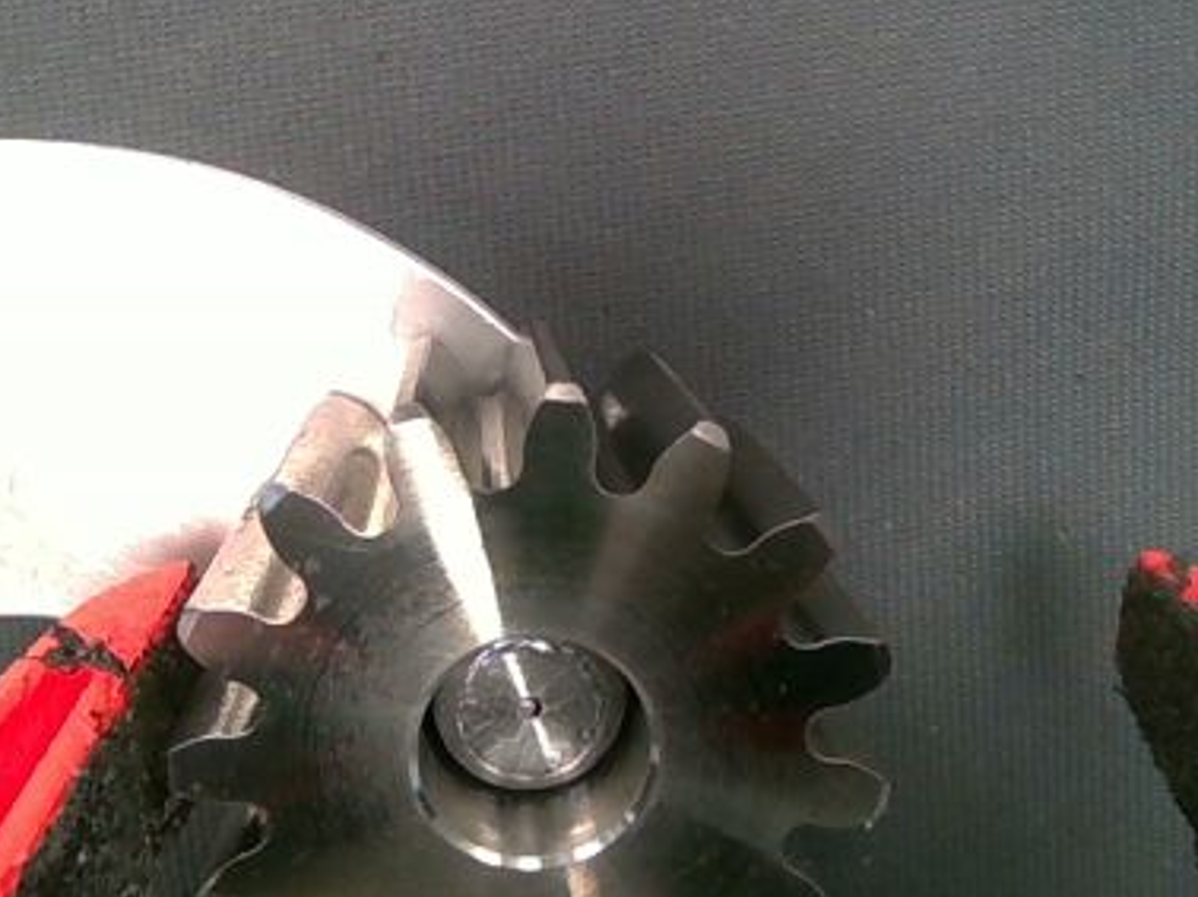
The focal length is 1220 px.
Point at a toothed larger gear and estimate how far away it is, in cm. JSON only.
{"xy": [530, 727], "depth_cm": 8.3}
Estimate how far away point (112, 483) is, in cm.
10.9
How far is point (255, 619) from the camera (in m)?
0.078
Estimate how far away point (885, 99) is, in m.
0.121
